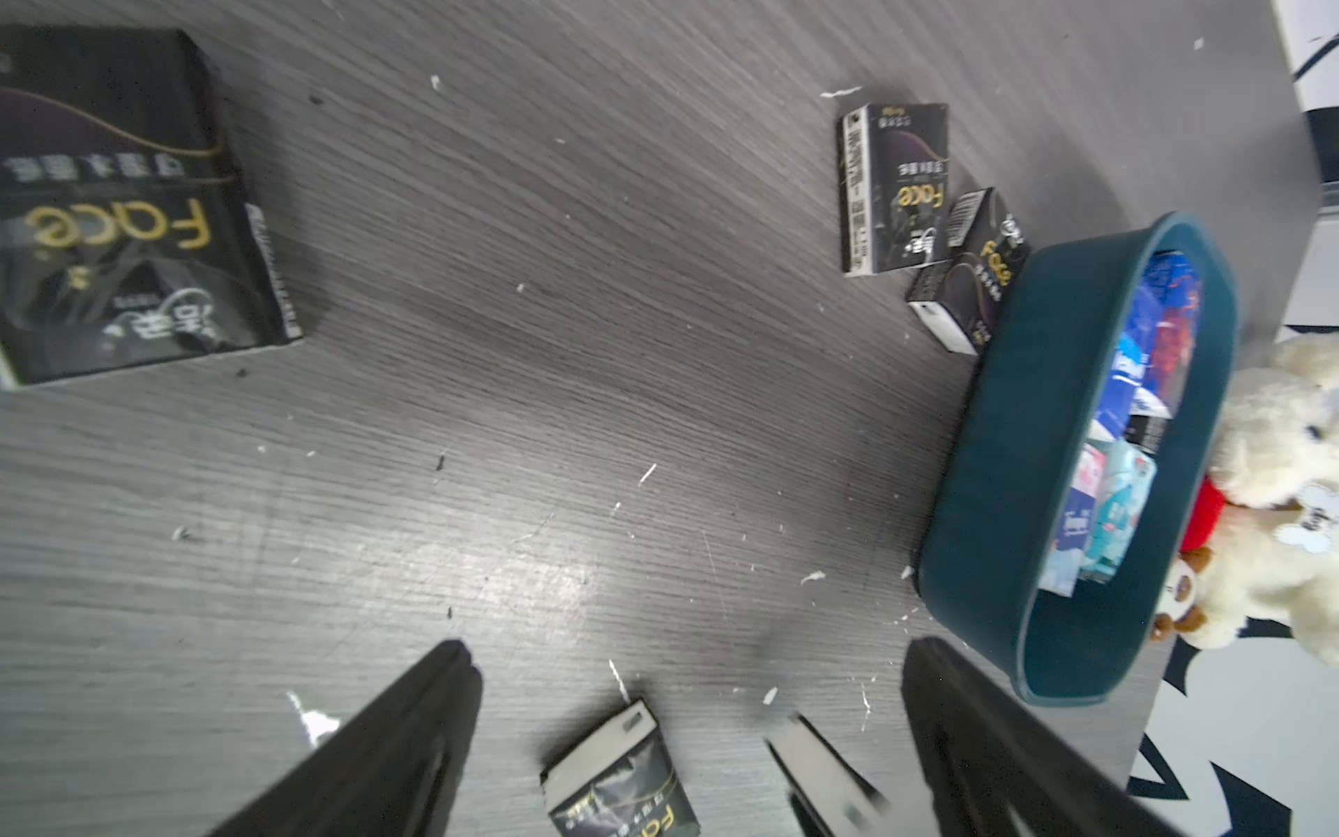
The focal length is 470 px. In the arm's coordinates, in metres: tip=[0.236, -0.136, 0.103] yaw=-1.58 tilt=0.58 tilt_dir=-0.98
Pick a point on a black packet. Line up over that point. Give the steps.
Black packet: pixel (137, 259)
Going straight down, the gripper lands at: (563, 515)
Error right in the image ≈ -0.094 m
Error up in the image ≈ 0.078 m
Image right, in the arm's axes = (cos(yaw), sin(yaw)) = (cos(-1.58), sin(-1.58)) = (-0.009, -1.000)
Image up, in the arm's axes = (-sin(yaw), cos(yaw)) = (1.000, -0.009)
Move = error right × image right + error up × image up = -0.094 × (-0.009, -1.000) + 0.078 × (1.000, -0.009) = (0.079, 0.093) m
Goal = tip + move = (0.236, -0.136) + (0.079, 0.093) = (0.315, -0.043) m
Distance to move = √(0.079² + 0.093²) = 0.122 m
Already lined up (within 0.02 m)? 0.122 ≥ 0.02, so no
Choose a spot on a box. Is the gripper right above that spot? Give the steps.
Box: pixel (890, 137)
Going straight down, the gripper lands at: (563, 515)
Error right in the image ≈ 0.132 m
Error up in the image ≈ 0.135 m
Image right, in the arm's axes = (cos(yaw), sin(yaw)) = (cos(-1.58), sin(-1.58)) = (-0.009, -1.000)
Image up, in the arm's axes = (-sin(yaw), cos(yaw)) = (1.000, -0.009)
Move = error right × image right + error up × image up = 0.132 × (-0.009, -1.000) + 0.135 × (1.000, -0.009) = (0.134, -0.133) m
Goal = tip + move = (0.236, -0.136) + (0.134, -0.133) = (0.370, -0.269) m
Distance to move = √(0.134² + (-0.133)²) = 0.189 m
Lined up (within 0.02 m)? 0.189 ≥ 0.02, so no
